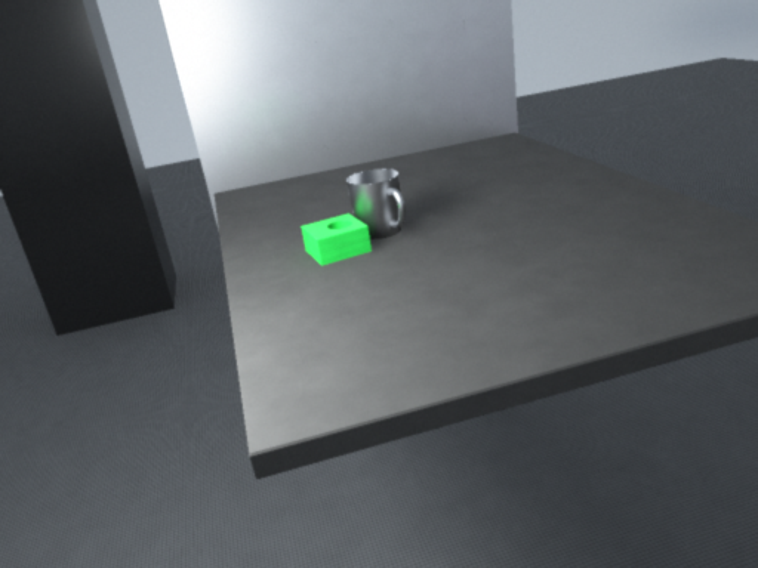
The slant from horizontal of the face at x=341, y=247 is 90 deg.
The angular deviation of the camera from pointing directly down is 66 deg.
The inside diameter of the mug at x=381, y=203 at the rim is 7.9 cm.
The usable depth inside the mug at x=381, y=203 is 8.8 cm.
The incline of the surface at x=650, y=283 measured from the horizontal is 0 deg.
